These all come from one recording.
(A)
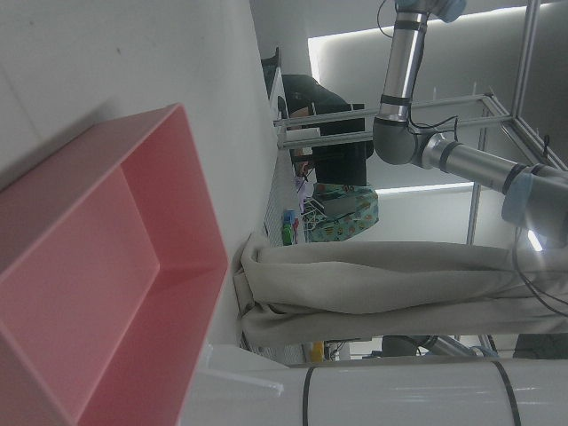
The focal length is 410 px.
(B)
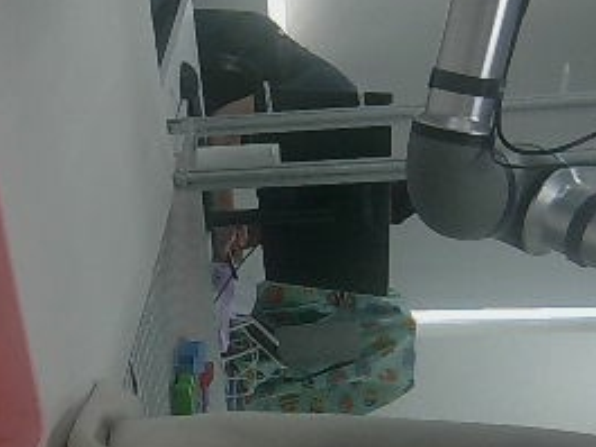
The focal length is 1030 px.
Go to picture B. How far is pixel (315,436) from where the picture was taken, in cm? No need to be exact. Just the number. 101
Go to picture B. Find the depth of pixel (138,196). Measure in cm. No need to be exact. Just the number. 144
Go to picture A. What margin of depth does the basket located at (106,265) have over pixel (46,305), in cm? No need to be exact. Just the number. 9
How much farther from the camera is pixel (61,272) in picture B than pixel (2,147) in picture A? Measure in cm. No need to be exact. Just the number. 69
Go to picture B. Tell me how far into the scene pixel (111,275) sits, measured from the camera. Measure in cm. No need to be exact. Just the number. 125
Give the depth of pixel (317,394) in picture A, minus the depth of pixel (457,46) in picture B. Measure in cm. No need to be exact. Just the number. -63
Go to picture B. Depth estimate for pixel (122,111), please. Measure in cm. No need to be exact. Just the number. 137
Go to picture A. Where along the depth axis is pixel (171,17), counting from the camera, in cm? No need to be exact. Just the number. 72
